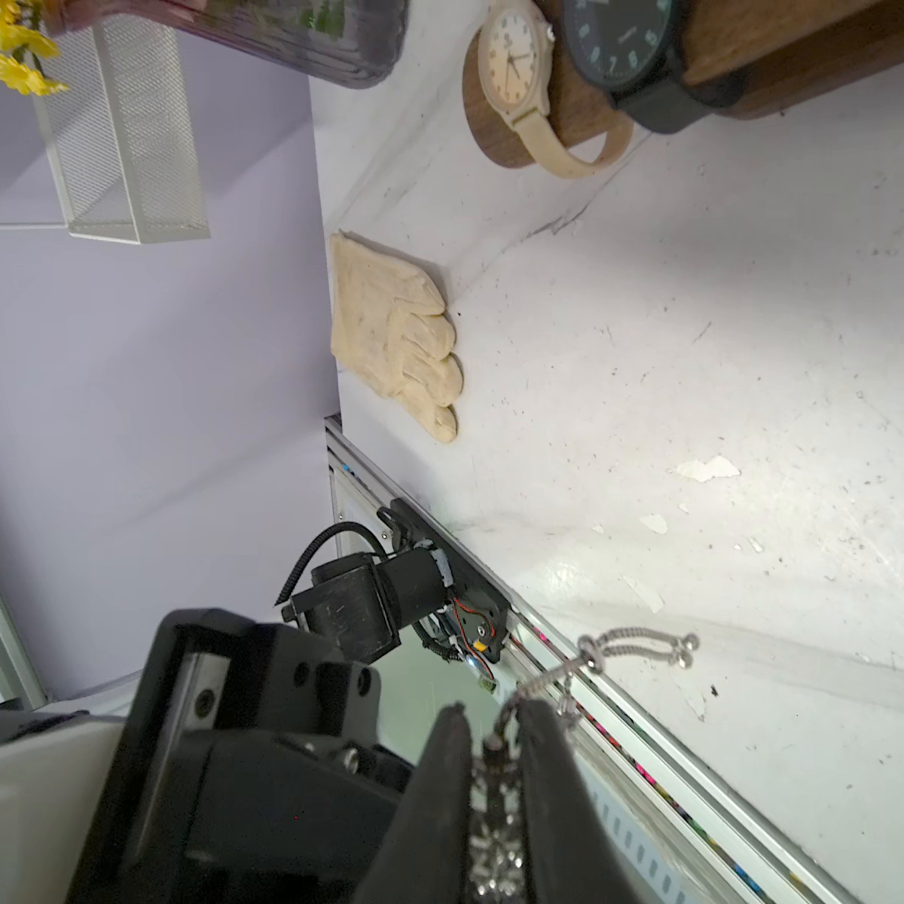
Which direction, left or right, do you sweep the beige glove at 395,328 to get it closer to the gripper, as the camera sees it? right
If the photo were cut vertically halfway between the black watch at 622,35 and the beige glove at 395,328, would the black watch at 622,35 be on the right or left piece? right
